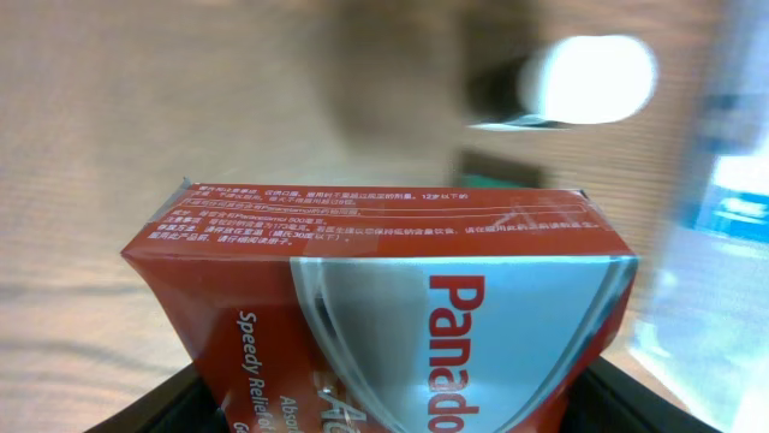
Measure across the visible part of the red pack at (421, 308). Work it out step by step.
True span ≈ 7.4 cm
Edge pixels: (164, 308), (624, 308)
Span in the image = 624 − 164 = 460 px
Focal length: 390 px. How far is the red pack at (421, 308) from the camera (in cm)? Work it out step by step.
Depth = focal length × true span / span in the image = 390 × 7.4 / 460 = 6.3 cm
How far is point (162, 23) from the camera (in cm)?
23.7
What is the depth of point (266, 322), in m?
0.062
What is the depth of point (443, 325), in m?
0.062
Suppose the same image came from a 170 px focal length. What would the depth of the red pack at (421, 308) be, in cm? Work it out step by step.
Depth = focal length × true span / span in the image = 170 × 7.4 / 460 = 2.7 cm
